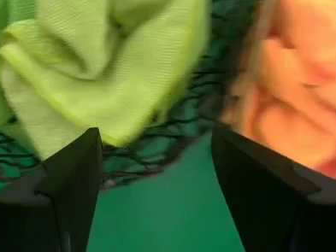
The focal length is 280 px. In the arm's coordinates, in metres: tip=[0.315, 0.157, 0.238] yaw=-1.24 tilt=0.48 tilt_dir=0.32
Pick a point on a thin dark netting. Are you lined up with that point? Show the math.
Thin dark netting: pixel (139, 154)
Where the gripper would land: (138, 136)
Gap right in the image ≈ -0.001 m
Gap up in the image ≈ -0.018 m
Image right, in the arm's axes = (cos(yaw), sin(yaw)) = (cos(-1.24), sin(-1.24)) = (0.325, -0.946)
Image up, in the arm's axes = (-sin(yaw), cos(yaw)) = (0.946, 0.325)
Move = gap right · image right + gap up · image up = -0.001 · (0.325, -0.946) + (-0.018) · (0.946, 0.325) = (-0.017, -0.005) m
Target = tip + move = (0.315, 0.157) + (-0.017, -0.005) = (0.298, 0.152) m
Distance to move = √((-0.017)² + (-0.005)²) = 0.018 m
Lined up (within 0.02 m)? 0.018 < 0.02, so yes
